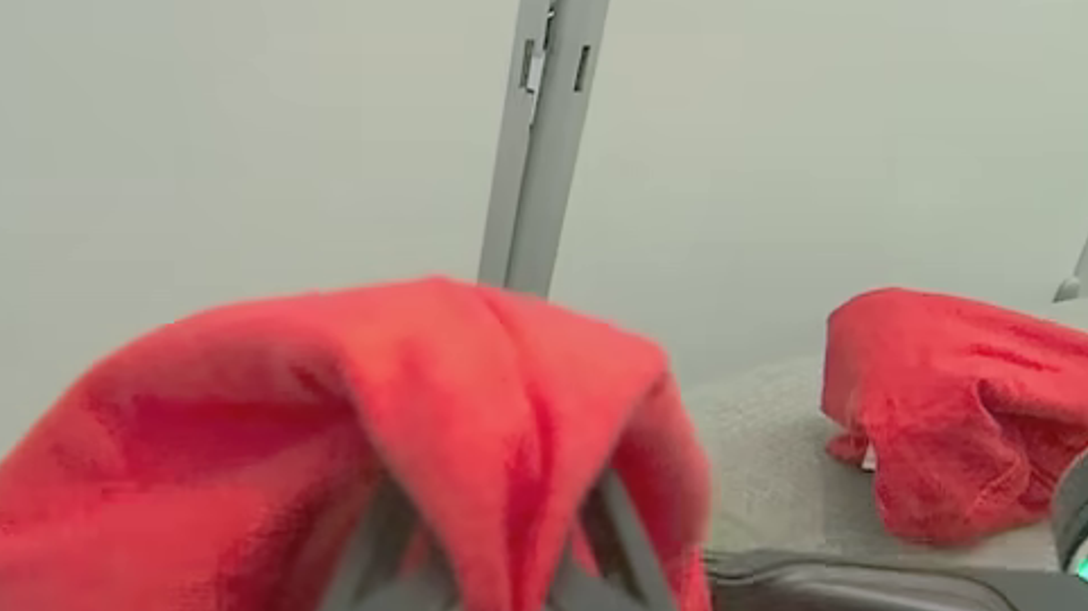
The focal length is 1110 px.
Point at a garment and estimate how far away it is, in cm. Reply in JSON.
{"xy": [971, 388], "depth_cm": 48.6}
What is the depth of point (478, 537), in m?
0.076
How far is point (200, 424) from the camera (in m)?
0.097
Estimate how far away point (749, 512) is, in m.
0.559
